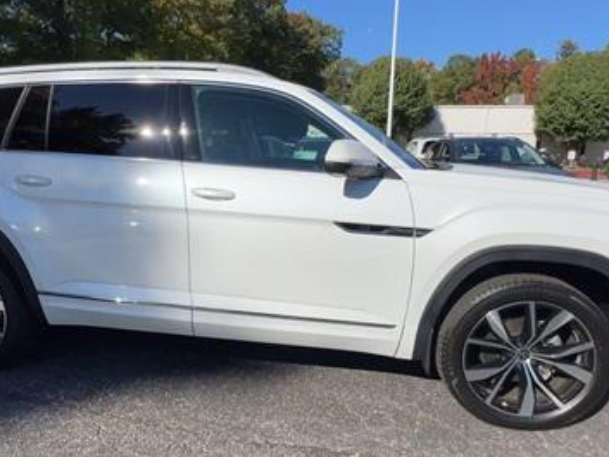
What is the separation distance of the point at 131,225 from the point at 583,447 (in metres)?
2.58

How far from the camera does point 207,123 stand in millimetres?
2882

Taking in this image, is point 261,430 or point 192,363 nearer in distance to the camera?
point 261,430

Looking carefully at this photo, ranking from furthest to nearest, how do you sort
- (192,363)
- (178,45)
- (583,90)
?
(583,90) → (178,45) → (192,363)

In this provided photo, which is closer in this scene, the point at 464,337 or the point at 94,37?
the point at 464,337

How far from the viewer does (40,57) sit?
58.9 ft

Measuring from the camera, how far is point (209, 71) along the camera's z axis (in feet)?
9.72

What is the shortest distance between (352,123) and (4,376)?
260 centimetres

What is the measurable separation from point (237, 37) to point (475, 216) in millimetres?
31347

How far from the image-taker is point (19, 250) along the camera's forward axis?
9.64 ft

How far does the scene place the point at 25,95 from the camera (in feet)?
9.94

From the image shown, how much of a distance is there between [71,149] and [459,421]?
2632 mm

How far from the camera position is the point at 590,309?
268 centimetres

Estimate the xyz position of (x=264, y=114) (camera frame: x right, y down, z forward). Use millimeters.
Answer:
(-229, -639, 2902)

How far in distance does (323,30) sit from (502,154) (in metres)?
48.3

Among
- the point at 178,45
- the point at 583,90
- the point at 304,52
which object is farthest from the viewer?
the point at 304,52

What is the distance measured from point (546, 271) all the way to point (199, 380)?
2.06 meters

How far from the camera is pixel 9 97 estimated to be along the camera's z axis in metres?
3.04

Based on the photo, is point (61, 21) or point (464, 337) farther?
point (61, 21)

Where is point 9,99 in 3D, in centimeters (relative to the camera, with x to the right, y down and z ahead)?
(-179, -79, 304)

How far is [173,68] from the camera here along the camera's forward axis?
3.02m

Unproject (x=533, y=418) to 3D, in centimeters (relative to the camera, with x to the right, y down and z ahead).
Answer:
(117, 98, 280)

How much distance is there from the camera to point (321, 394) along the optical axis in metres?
3.08
